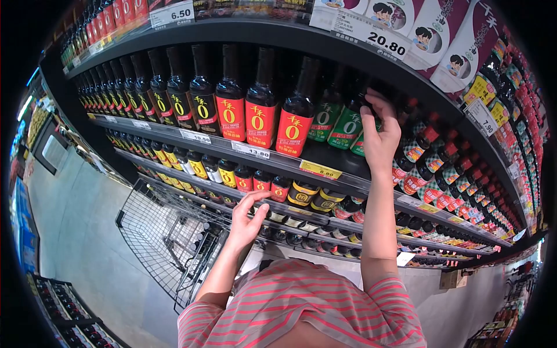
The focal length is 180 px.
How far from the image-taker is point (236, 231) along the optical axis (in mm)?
361

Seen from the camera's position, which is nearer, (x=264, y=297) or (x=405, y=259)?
(x=264, y=297)

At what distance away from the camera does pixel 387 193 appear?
284 mm

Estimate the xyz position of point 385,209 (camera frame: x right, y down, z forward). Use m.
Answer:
(0.198, 0.049, 0.297)

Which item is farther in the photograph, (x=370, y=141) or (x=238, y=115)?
(x=238, y=115)

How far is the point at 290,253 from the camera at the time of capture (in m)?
1.350

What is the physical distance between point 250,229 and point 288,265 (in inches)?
5.89

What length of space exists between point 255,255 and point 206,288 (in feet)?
3.275

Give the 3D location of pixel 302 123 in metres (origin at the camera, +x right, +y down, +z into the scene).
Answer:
(0.036, -0.105, 0.300)

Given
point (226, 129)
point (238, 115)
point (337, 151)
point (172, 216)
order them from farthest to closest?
point (172, 216) > point (337, 151) > point (226, 129) > point (238, 115)

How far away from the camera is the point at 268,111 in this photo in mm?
299

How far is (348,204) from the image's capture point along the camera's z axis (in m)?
0.569

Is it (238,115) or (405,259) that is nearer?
(238,115)

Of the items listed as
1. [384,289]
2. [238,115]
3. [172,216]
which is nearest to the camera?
[384,289]

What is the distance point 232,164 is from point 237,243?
0.843 feet

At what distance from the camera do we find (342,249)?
1.095 meters

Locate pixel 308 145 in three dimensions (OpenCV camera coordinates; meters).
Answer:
(0.067, -0.097, 0.440)

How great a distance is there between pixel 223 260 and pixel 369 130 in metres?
0.388

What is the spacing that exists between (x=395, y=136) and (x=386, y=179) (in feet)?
0.257

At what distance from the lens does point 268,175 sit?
1.771ft

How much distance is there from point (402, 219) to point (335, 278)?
424mm

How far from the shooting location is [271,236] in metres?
1.184

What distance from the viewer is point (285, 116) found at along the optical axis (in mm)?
301
